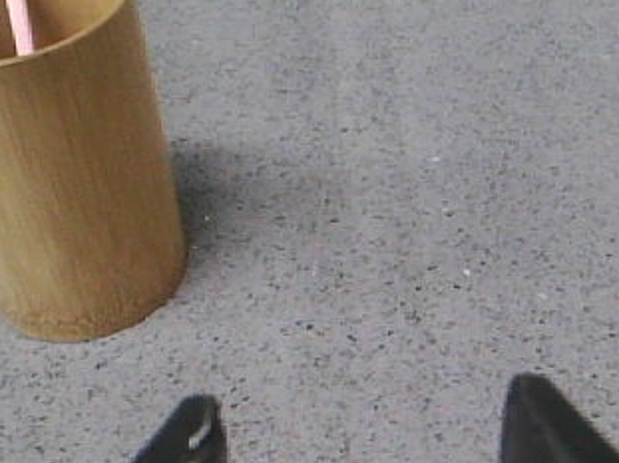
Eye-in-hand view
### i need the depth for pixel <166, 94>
approximately 19.6 inches

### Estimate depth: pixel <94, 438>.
approximately 13.8 inches

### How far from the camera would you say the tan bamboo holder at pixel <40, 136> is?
approximately 12.2 inches

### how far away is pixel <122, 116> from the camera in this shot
approximately 12.9 inches

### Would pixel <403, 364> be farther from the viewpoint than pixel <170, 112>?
no

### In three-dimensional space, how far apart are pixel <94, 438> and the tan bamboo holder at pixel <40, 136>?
approximately 4.3 inches

